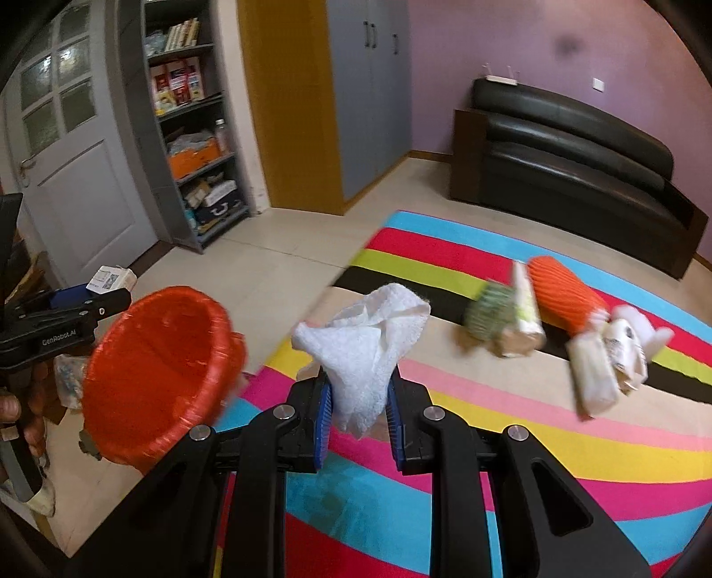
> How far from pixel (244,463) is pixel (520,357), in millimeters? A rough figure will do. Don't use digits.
Two hundred seventy-four millimetres.
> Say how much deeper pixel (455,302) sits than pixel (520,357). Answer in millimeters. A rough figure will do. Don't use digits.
Sixty-two millimetres.
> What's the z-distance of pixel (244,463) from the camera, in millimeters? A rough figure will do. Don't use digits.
Fifty-six millimetres.
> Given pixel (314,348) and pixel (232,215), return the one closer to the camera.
Pixel (314,348).
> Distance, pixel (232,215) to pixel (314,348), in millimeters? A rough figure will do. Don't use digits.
One thousand four hundred ninety-four millimetres.
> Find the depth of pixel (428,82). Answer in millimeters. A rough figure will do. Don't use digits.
One thousand six hundred twelve millimetres.
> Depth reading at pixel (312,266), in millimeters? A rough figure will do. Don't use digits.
One thousand eighty-five millimetres.
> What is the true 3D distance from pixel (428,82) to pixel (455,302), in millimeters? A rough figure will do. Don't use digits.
Two thousand one hundred forty-eight millimetres.
